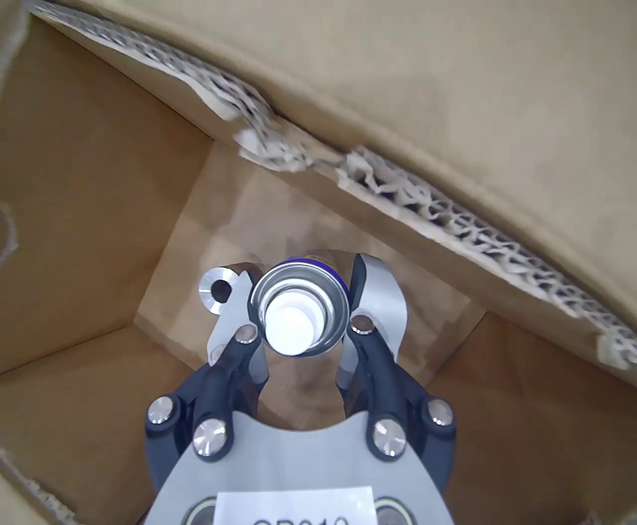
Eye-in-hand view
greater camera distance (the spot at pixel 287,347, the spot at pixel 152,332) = spot at pixel 152,332
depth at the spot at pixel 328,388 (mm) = 234
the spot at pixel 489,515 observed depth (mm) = 101
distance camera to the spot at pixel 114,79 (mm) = 127
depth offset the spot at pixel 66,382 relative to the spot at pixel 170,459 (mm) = 114
